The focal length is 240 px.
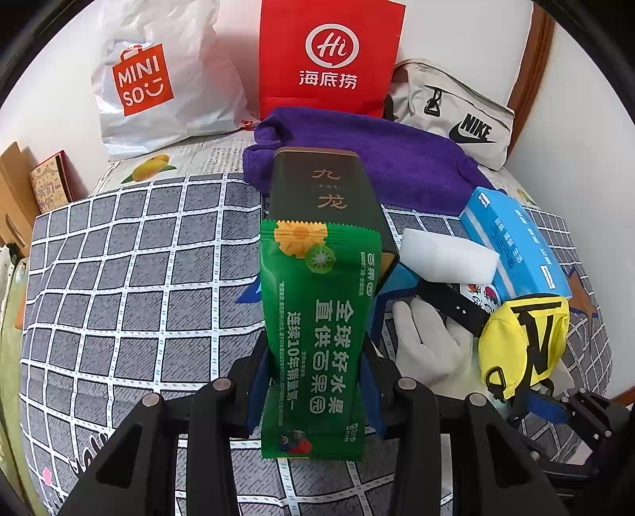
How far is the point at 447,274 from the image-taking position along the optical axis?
0.163m

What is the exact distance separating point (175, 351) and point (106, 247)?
0.143 meters

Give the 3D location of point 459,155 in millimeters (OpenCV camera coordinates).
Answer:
(260, -214, 339)

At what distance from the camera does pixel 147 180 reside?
0.247 metres

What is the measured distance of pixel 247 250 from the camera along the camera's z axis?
0.198 m

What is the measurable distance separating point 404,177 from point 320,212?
142mm

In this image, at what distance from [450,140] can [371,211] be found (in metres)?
0.375

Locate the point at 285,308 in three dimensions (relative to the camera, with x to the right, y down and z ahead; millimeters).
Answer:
(-12, 13, 100)

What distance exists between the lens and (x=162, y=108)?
22.4cm

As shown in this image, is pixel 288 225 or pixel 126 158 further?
pixel 126 158

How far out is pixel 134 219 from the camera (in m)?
0.195

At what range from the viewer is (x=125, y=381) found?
122 mm

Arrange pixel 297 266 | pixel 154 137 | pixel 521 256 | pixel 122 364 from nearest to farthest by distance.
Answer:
1. pixel 297 266
2. pixel 122 364
3. pixel 521 256
4. pixel 154 137

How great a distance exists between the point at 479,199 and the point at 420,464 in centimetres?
28.0

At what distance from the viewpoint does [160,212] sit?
0.203 m

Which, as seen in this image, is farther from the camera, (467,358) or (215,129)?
(215,129)

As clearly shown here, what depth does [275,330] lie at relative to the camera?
0.331 ft

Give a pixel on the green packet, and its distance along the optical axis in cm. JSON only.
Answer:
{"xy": [318, 330], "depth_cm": 10.1}
